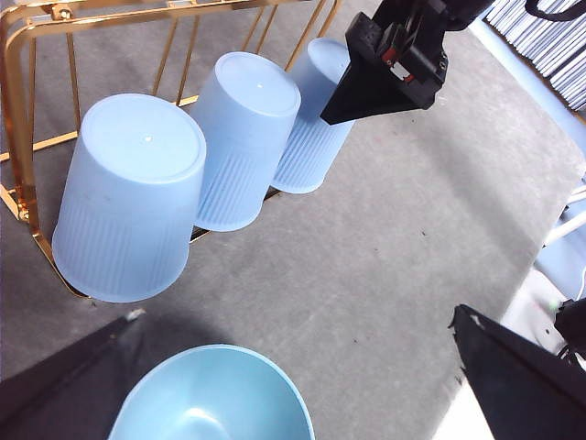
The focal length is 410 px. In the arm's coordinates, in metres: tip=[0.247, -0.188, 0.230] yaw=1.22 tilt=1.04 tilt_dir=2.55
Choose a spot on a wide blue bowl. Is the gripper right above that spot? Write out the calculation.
Wide blue bowl: pixel (211, 391)
Spot straight below the gripper: (182, 437)
Error right in the picture ≈ 0.011 m
Error up in the picture ≈ 0.025 m
Picture right, in the arm's axes = (cos(yaw), sin(yaw)) = (cos(1.22), sin(1.22)) = (0.344, 0.939)
Picture up, in the arm's axes = (-sin(yaw), cos(yaw)) = (-0.939, 0.344)
Move = error right × picture right + error up × picture up = 0.011 × (0.344, 0.939) + 0.025 × (-0.939, 0.344) = (-0.020, 0.019) m
Goal = tip + move = (0.247, -0.188) + (-0.020, 0.019) = (0.227, -0.169) m
Length of the move = √((-0.020)² + 0.019²) = 0.028 m
Lined up (within 0.02 m)? 0.028 ≥ 0.02, so no
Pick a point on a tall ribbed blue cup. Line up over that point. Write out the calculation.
Tall ribbed blue cup: pixel (314, 144)
Spot straight below the gripper: (182, 437)
Error right in the picture ≈ 0.053 m
Error up in the picture ≈ 0.195 m
Picture right, in the arm's axes = (cos(yaw), sin(yaw)) = (cos(1.22), sin(1.22)) = (0.344, 0.939)
Picture up, in the arm's axes = (-sin(yaw), cos(yaw)) = (-0.939, 0.344)
Move = error right × picture right + error up × picture up = 0.053 × (0.344, 0.939) + 0.195 × (-0.939, 0.344) = (-0.165, 0.117) m
Goal = tip + move = (0.247, -0.188) + (-0.165, 0.117) = (0.082, -0.071) m
Length of the move = √((-0.165)² + 0.117²) = 0.202 m
Lined up already (within 0.02 m)? 0.202 ≥ 0.02, so no
